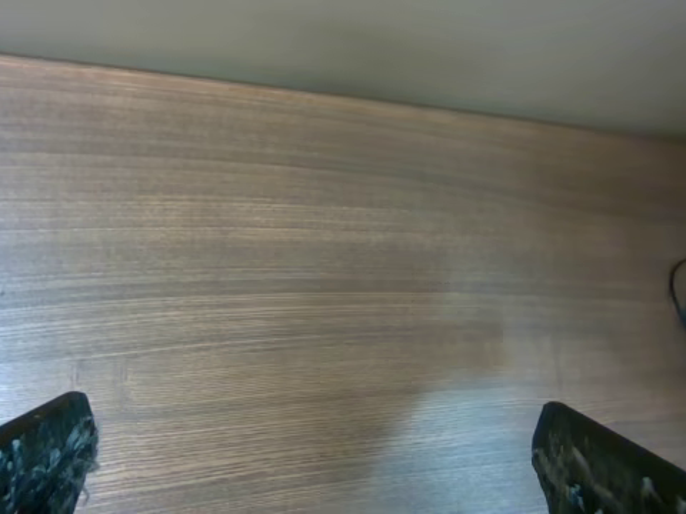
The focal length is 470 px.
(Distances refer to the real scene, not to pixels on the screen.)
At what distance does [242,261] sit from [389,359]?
0.170 meters

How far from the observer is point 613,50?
53.6 cm

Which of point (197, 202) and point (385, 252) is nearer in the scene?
point (197, 202)

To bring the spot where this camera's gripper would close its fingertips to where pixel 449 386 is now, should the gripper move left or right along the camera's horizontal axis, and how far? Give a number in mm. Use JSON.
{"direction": "right", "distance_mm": 111}

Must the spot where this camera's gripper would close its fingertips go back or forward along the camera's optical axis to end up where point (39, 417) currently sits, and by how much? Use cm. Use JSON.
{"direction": "back", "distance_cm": 1.9}

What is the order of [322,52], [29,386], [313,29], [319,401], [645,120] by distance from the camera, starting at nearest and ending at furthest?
[29,386]
[319,401]
[313,29]
[322,52]
[645,120]

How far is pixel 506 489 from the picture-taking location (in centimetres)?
45.3

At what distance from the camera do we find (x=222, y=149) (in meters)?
0.460

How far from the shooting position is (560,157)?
0.632 meters

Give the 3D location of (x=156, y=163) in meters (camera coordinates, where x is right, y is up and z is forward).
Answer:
(-0.177, 0.089, 0.431)

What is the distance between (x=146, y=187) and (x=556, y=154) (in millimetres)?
517

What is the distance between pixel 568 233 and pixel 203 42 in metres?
0.477

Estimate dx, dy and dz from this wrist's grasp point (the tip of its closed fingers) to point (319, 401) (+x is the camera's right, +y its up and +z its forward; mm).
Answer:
(-16, -96, 320)

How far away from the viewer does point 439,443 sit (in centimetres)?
44.3

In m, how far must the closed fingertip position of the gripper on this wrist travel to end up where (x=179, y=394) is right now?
0.319

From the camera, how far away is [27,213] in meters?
0.377

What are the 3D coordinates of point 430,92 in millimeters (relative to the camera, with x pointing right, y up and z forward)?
(106, 200, 568)

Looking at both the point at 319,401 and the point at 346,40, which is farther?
the point at 346,40

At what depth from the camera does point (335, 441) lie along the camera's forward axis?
409mm

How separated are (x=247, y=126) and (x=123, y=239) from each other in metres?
0.172

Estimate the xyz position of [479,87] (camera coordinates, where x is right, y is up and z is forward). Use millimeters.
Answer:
(166, 206, 571)

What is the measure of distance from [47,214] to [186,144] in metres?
0.140

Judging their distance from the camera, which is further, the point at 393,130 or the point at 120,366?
the point at 393,130

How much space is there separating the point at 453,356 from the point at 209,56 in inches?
15.52

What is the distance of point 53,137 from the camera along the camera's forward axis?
0.404 metres

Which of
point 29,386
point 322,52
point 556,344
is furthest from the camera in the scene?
point 556,344

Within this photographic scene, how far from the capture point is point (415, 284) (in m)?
0.489
